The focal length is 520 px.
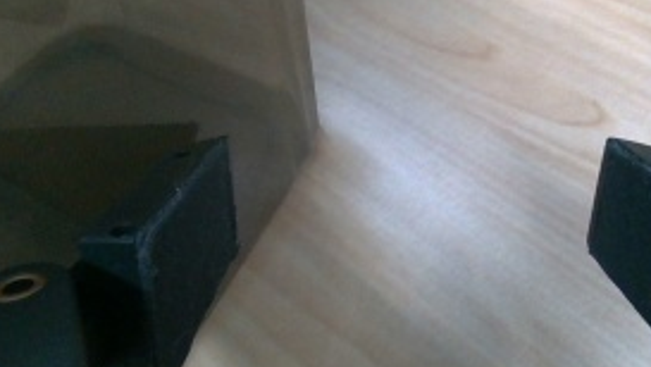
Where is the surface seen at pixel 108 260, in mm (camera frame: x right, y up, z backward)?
(-28, -10, -69)

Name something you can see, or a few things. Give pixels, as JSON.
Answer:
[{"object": "box wall", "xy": [72, 15]}]

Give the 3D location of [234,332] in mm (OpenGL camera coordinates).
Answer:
(-24, -39, -142)

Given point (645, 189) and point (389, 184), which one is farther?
point (389, 184)

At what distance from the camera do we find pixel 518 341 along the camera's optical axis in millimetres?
129

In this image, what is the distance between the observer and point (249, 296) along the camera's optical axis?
0.480ft

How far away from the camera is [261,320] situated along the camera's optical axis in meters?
0.143

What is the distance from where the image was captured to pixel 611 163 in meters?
0.092

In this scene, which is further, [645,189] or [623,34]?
[623,34]

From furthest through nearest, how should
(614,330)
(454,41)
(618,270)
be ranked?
(454,41)
(614,330)
(618,270)

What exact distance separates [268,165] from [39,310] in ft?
0.260

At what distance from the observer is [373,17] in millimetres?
188

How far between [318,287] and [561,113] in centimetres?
9.2

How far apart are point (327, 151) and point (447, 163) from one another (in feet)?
0.122

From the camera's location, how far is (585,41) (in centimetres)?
16.8

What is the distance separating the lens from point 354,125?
0.548 feet

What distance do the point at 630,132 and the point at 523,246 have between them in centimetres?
5.1

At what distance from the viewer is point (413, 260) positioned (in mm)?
143
